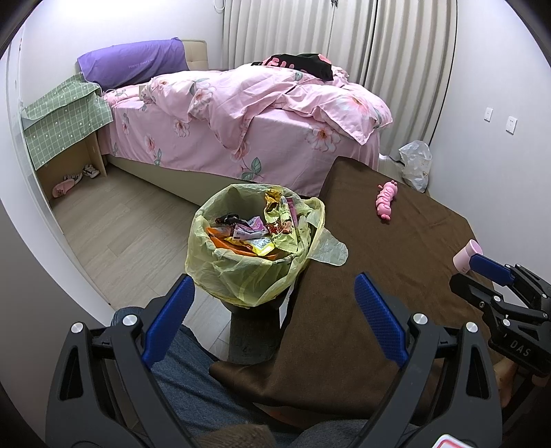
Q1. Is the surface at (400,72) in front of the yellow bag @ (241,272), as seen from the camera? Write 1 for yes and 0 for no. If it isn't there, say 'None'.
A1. 0

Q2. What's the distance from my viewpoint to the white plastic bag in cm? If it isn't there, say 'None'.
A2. That's 152.3cm.

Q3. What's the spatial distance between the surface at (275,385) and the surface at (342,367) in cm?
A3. Roughly 7.9cm in a straight line.

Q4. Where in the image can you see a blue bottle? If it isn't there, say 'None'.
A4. None

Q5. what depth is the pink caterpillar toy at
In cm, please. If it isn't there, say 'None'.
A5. I'd say 40.8cm.

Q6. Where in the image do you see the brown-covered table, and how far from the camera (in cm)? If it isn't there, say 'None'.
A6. (395,248), 34.6cm

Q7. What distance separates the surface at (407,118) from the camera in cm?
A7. Approximately 172.7cm.

